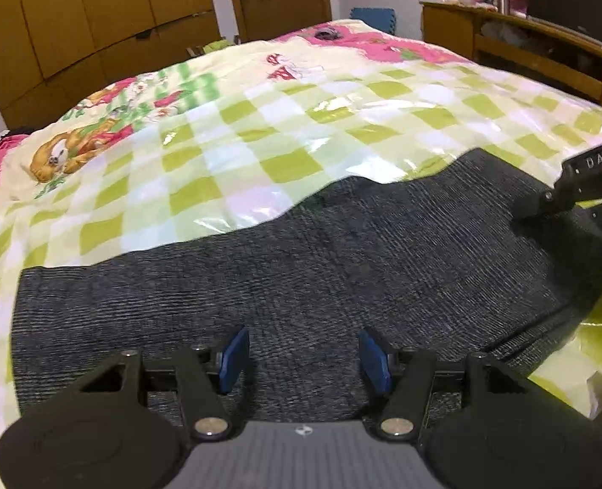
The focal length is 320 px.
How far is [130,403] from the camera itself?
2.37 inches

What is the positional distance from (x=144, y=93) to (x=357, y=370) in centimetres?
92.4

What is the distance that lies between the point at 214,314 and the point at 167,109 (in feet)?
1.617

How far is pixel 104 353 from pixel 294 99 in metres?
0.459

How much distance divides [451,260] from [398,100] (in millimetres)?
315

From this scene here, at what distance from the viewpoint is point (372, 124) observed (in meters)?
0.389

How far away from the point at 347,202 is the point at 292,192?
6.6cm

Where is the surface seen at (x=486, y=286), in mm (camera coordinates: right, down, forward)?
(126, 28, 188)

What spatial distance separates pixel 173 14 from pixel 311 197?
6.880ft

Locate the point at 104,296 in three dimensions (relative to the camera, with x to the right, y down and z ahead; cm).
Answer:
(-12.5, 3.2, 17.1)

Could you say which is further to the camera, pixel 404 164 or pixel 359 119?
pixel 359 119

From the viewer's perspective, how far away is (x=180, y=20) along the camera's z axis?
1583 millimetres

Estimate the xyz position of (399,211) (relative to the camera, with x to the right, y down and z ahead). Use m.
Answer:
(0.080, -0.027, 0.249)

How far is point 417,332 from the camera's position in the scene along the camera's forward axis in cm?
17.6

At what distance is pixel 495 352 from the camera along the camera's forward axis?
5.97 inches

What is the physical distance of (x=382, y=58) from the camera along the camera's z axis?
660mm

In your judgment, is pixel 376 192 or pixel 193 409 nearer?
pixel 193 409

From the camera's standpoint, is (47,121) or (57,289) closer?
(57,289)

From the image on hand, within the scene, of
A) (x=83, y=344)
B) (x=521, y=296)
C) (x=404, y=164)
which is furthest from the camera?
(x=404, y=164)

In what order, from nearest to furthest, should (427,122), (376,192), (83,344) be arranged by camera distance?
(83,344)
(376,192)
(427,122)

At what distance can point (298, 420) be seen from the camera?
0.143m

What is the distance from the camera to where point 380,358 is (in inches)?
3.92

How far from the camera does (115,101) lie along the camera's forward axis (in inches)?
29.93
